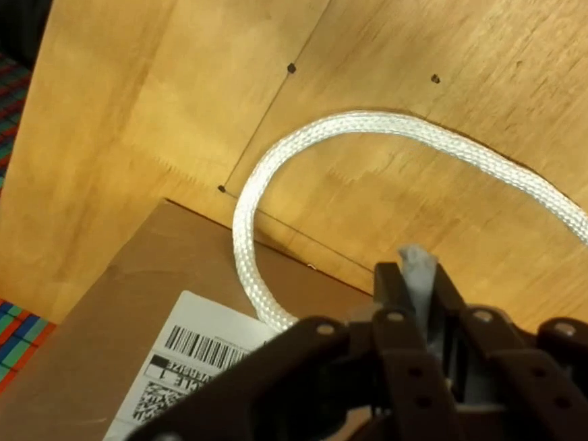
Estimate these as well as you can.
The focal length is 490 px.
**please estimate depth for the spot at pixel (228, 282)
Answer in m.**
0.329 m.

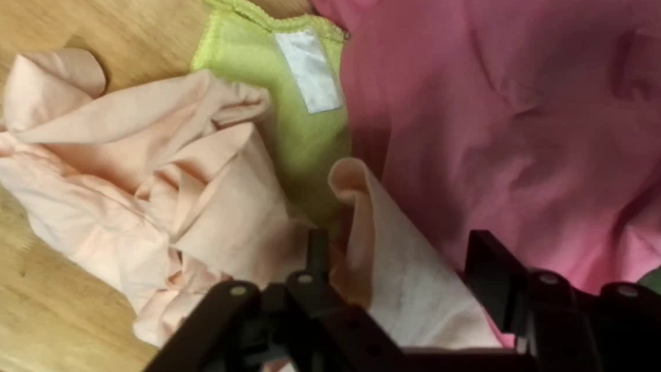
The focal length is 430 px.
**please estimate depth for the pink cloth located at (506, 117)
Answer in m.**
0.191 m.

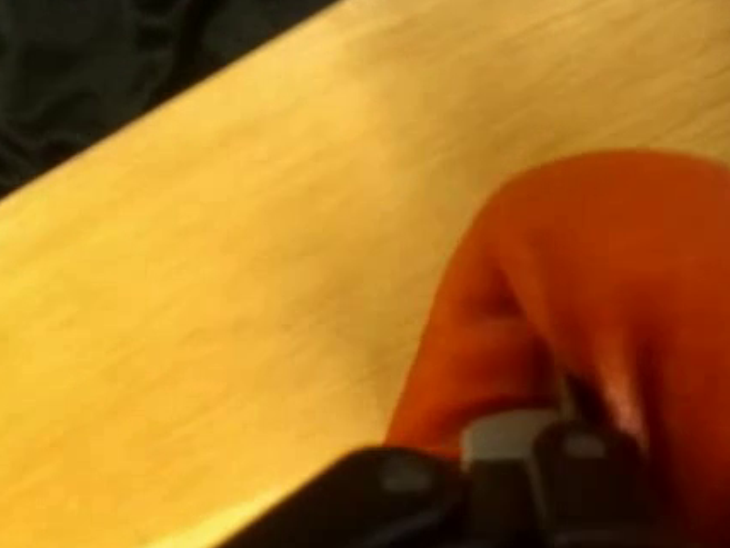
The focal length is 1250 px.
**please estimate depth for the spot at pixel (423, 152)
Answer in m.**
0.200 m.

